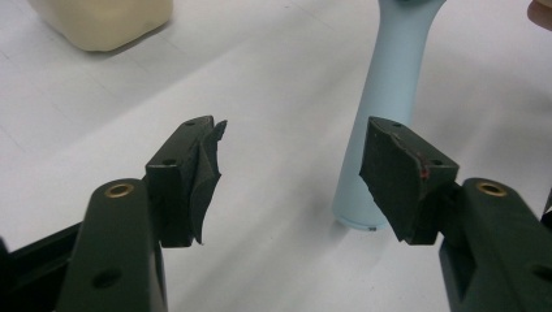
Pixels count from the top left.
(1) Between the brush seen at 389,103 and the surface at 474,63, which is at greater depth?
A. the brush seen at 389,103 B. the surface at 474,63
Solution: B
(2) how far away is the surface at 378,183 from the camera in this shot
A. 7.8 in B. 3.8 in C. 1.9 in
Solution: B
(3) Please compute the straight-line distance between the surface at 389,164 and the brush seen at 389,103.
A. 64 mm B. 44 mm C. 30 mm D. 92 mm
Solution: B
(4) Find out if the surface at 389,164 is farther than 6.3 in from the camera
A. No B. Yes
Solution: A
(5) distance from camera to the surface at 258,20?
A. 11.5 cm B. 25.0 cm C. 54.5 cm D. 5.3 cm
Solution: B
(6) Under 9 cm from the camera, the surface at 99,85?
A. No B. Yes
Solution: A
